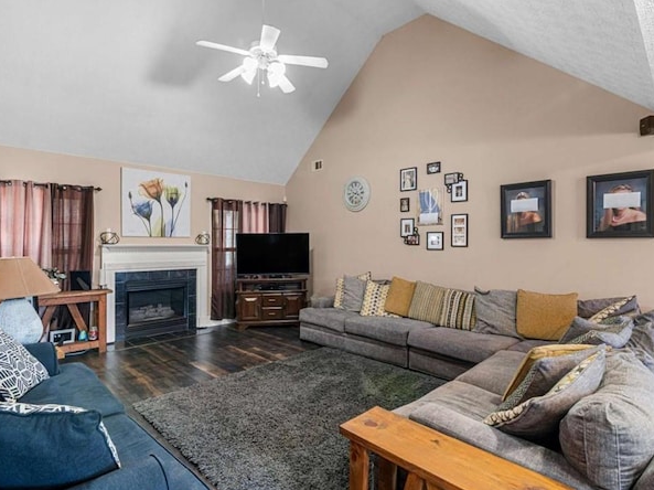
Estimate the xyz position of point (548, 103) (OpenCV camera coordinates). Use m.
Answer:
(2.29, -1.47, 3.71)

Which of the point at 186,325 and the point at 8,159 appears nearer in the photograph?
the point at 8,159

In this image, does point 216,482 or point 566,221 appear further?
point 566,221

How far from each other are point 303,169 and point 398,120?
6.64ft

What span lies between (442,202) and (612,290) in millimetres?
1930

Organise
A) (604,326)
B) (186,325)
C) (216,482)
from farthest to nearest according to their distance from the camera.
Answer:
(186,325)
(604,326)
(216,482)

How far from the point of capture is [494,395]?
2.20 metres

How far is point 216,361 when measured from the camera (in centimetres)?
399

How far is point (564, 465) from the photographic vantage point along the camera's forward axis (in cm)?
125

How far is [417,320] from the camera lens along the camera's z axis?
419 centimetres

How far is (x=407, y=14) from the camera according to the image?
4635 mm

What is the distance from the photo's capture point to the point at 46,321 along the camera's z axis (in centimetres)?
412

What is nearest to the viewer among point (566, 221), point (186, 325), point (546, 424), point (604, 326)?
point (546, 424)

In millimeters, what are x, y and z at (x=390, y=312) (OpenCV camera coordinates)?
(799, 847, 4471)

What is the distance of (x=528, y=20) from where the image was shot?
273 cm

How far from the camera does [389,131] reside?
16.6 ft

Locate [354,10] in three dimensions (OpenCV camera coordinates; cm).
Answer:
(34, -293, 446)

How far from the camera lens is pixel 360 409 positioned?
9.21 feet

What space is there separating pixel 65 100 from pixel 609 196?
571cm

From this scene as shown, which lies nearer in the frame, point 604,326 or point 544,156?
point 604,326

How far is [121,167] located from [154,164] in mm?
432

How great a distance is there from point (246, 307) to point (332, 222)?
191 centimetres

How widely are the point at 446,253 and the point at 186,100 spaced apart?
386 cm
